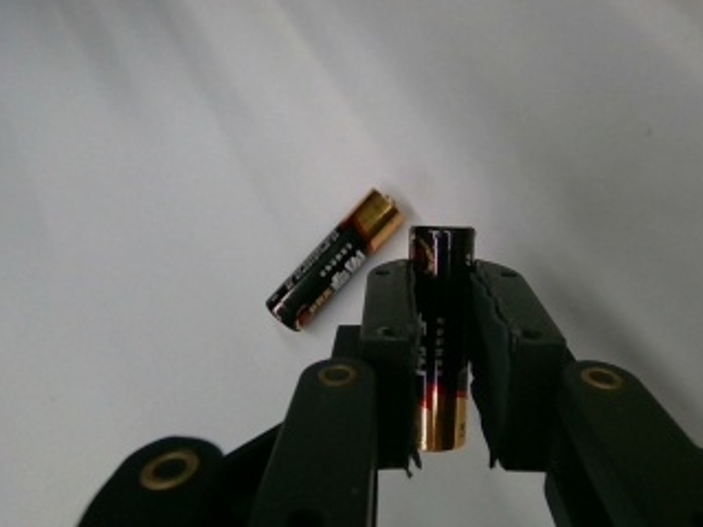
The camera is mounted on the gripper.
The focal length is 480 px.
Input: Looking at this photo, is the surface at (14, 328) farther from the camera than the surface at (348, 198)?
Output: yes
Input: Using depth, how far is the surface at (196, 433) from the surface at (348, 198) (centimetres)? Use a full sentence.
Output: The surface at (348, 198) lies at a distance from the surface at (196, 433) of about 9.2 cm.
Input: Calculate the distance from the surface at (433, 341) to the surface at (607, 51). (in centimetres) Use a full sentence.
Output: The distance of the surface at (433, 341) from the surface at (607, 51) is about 12.0 cm.
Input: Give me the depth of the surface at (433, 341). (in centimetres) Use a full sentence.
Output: The camera is separated from the surface at (433, 341) by 9.4 cm.
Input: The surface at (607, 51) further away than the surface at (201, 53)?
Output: no
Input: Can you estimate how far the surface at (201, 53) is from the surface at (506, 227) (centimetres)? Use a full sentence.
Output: The segment joining the surface at (506, 227) and the surface at (201, 53) has a length of 14.1 cm.
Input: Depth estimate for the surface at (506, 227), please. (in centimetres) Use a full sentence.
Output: The surface at (506, 227) is at a depth of 14.4 cm.
